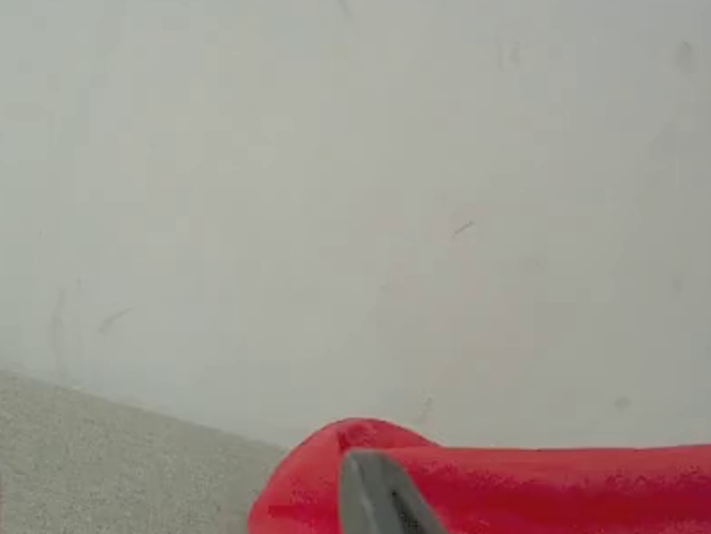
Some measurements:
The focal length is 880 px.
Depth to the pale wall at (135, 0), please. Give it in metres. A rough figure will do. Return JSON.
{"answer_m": 0.53}
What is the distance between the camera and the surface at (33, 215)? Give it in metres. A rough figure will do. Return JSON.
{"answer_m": 0.56}
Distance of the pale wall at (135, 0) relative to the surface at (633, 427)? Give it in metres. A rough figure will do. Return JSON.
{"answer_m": 0.43}
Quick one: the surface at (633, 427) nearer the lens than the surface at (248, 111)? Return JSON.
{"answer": false}
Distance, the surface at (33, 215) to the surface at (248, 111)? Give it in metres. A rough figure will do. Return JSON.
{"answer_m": 0.15}
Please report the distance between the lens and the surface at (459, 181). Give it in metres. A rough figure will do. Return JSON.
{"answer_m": 0.58}
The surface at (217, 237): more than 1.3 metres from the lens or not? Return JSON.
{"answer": false}
